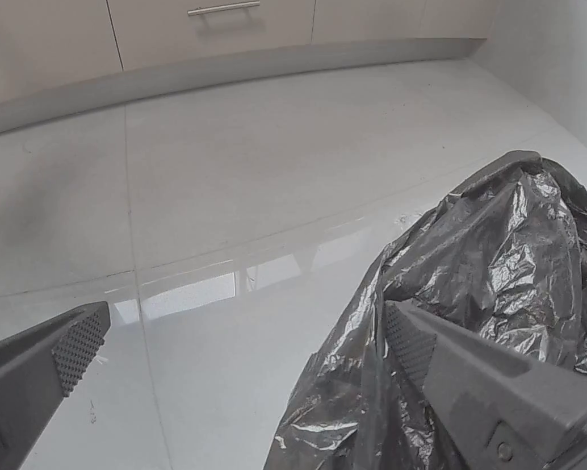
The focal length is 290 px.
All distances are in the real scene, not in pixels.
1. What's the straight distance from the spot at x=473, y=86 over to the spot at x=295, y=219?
85.7cm
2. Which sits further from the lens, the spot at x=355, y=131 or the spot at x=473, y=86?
Looks like the spot at x=473, y=86.
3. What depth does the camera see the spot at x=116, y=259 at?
It's 39.4cm away.
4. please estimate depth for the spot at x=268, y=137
Close to 58.3cm.
